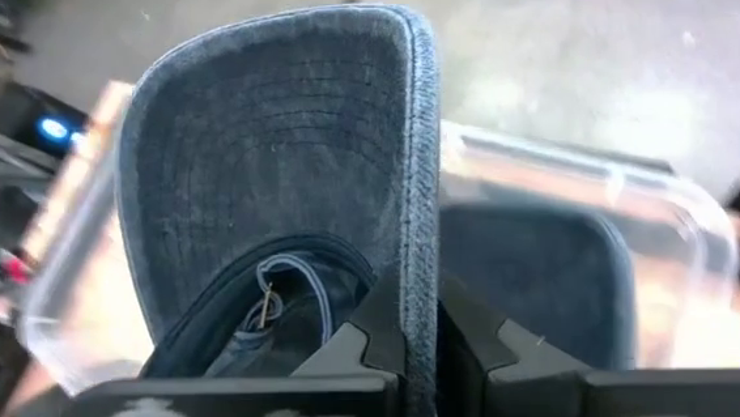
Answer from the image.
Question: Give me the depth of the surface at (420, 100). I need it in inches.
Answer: 3.6 inches.

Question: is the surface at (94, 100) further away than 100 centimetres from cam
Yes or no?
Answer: Yes.

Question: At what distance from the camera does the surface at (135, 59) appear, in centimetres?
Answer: 251.7 centimetres.

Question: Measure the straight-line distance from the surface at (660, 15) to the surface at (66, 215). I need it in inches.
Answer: 60.7 inches.

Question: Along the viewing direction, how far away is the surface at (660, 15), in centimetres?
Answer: 121.5 centimetres.

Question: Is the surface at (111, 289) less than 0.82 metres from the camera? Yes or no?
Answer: Yes.

